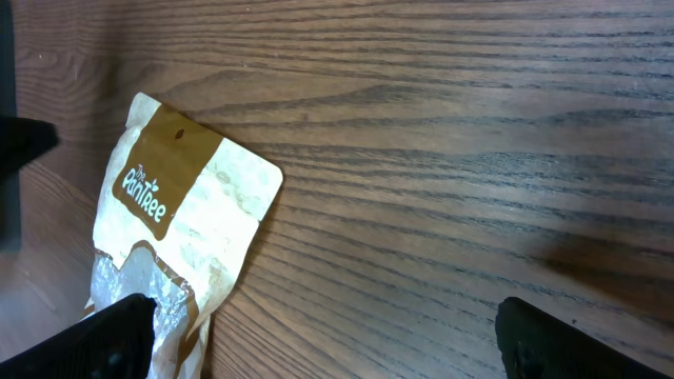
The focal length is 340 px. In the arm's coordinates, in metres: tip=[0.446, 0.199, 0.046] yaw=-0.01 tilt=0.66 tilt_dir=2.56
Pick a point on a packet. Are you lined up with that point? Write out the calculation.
Packet: at (191, 188)
Spot straight below the gripper: (404, 264)
Gap right in the picture ≈ -0.118 m
Gap up in the picture ≈ 0.026 m
Picture right, in the arm's axes = (cos(yaw), sin(yaw)) = (cos(-0.01), sin(-0.01)) = (1.000, -0.010)
Picture up, in the arm's axes = (-sin(yaw), cos(yaw)) = (0.010, 1.000)
Move = gap right · picture right + gap up · picture up = -0.118 · (1.000, -0.010) + 0.026 · (0.010, 1.000) = (-0.118, 0.027) m
Goal = tip + move = (0.446, 0.199) + (-0.118, 0.027) = (0.328, 0.226) m
Length of the move = √((-0.118)² + 0.027²) = 0.121 m
Lined up (within 0.02 m)? 0.121 ≥ 0.02, so no
